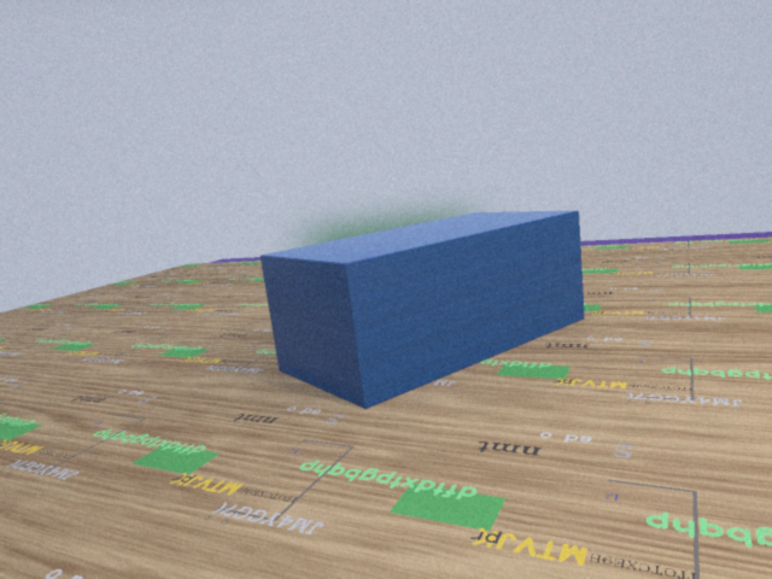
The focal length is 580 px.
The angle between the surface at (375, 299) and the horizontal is 90 degrees.
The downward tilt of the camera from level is 12 degrees.
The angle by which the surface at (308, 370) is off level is 90 degrees.
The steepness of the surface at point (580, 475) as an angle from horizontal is 0 degrees.
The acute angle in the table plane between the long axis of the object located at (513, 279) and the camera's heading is 54 degrees.
